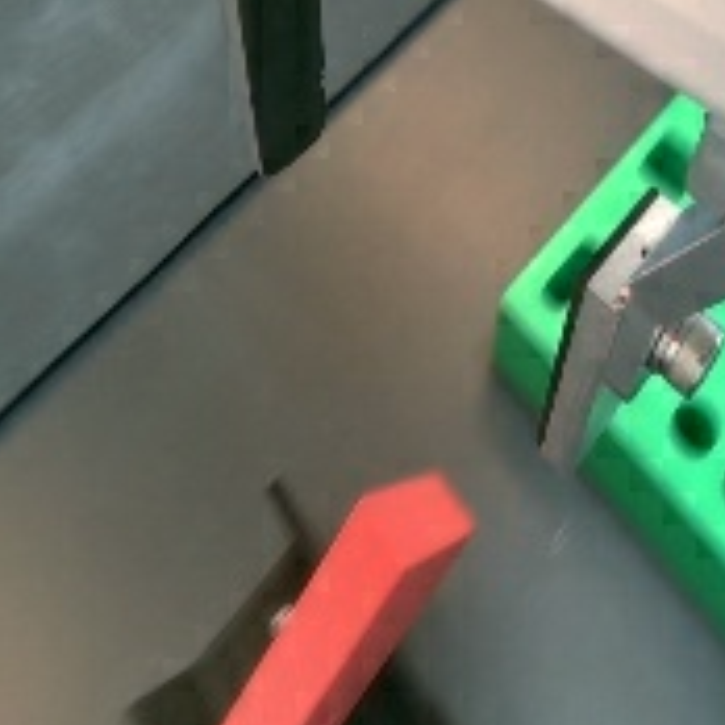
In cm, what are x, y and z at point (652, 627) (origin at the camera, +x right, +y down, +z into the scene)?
(15.1, 10.4, 33.0)

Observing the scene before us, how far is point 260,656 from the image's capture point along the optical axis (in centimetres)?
33.4

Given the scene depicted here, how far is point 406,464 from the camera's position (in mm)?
372

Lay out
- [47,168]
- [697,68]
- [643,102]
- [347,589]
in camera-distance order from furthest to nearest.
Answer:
[643,102], [47,168], [347,589], [697,68]

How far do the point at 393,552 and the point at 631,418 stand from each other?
16.6 cm

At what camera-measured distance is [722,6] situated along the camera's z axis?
0.227 ft

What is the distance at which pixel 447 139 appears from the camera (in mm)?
448

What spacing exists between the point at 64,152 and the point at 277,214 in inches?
5.13

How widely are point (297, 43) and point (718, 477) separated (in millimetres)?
260

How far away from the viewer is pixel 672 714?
31.5 centimetres

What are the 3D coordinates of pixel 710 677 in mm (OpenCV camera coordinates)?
(177, 120, 319)

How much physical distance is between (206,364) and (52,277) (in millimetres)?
100

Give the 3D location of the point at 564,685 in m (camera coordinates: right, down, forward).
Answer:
(0.103, 0.124, 0.324)

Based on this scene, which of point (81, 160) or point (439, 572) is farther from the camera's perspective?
point (81, 160)

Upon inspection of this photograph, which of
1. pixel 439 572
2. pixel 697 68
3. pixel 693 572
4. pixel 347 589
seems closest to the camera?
pixel 697 68

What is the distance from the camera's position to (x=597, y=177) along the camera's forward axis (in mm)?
427

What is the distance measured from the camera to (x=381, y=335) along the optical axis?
0.401m

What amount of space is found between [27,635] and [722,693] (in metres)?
0.368

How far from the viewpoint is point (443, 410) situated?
14.99 inches

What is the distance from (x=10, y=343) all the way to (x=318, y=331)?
184 millimetres

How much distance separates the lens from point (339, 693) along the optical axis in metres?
0.243

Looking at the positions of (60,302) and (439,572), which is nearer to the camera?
(439,572)

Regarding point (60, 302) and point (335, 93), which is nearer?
point (60, 302)
